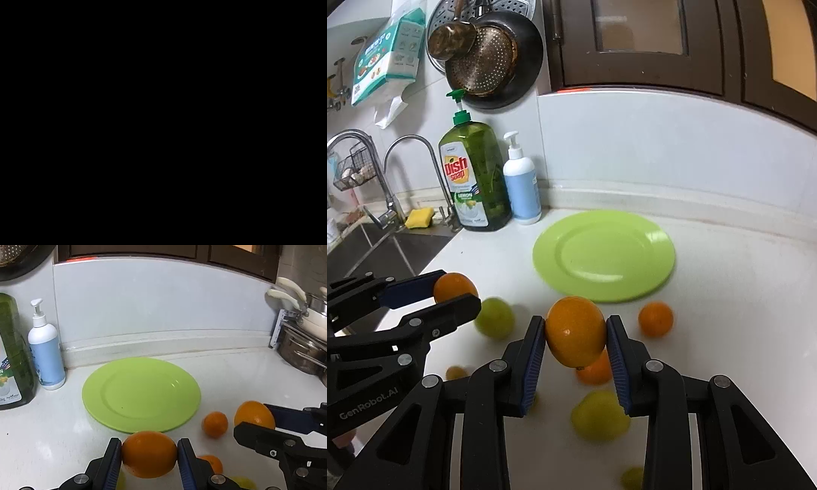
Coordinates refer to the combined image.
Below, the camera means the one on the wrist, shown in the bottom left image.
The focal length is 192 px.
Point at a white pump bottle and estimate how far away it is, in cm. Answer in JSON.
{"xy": [46, 351], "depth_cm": 31.1}
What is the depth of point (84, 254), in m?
0.35
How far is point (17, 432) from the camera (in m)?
0.28
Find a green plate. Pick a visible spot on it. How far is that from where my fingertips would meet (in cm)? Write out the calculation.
Where the fingertips would meet: pixel (148, 444), depth ≈ 13.1 cm
Green plate: pixel (101, 388), depth ≈ 36.3 cm
Ahead = object depth - fingertip depth = 36.3 - 13.1 = 23.2 cm
Right of the fingertips ≈ -9.1 cm
Down from the fingertips ≈ -4.6 cm
Straight-line distance = sqrt(ahead^2 + right^2 + down^2) = sqrt(23.2^2 + (-9.1)^2 + (-4.6)^2) = 25.3 cm
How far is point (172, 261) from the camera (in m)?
0.37
